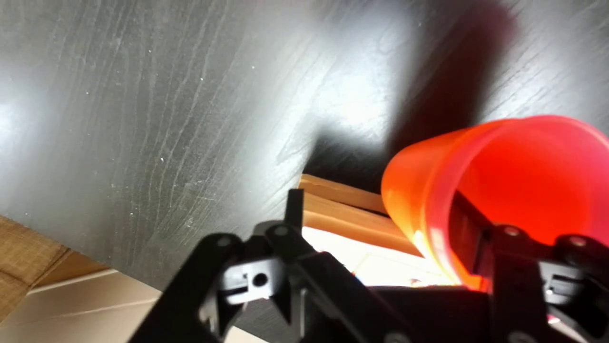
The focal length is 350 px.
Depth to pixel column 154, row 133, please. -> approx. 0.257m
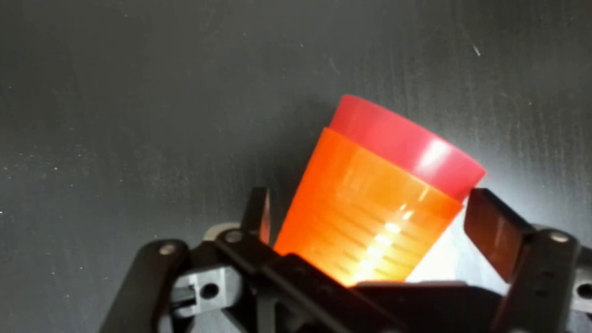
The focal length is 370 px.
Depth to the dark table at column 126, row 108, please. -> approx. 0.217m
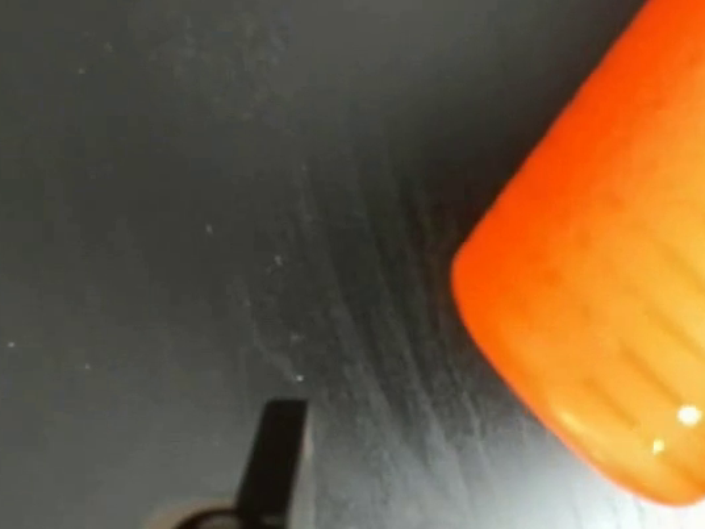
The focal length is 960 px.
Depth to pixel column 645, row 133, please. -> approx. 0.130m
